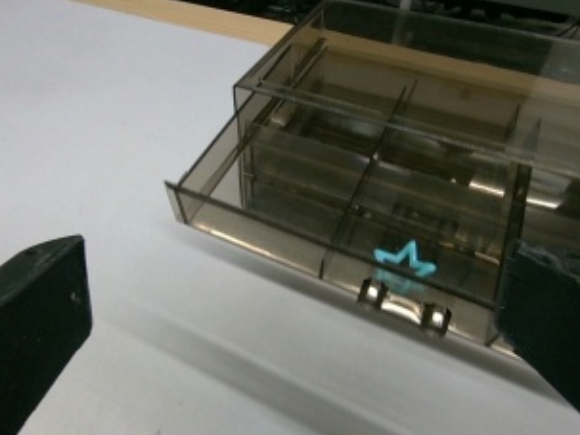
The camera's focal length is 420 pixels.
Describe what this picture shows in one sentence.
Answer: Two dark gripper fingers frame a smoky transparent organizer with an open, divided drawer on a white table, with a small blue star shape at the drawer's front.
From this vantage point, how far off is the handle at [404, 309]? I need it in m. No need to be exact. Leave out the unit.
Answer: 0.17
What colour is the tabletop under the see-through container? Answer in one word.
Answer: White
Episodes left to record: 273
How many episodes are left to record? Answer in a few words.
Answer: 273 episodes
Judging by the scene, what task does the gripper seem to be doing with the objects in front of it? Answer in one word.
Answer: Organizing
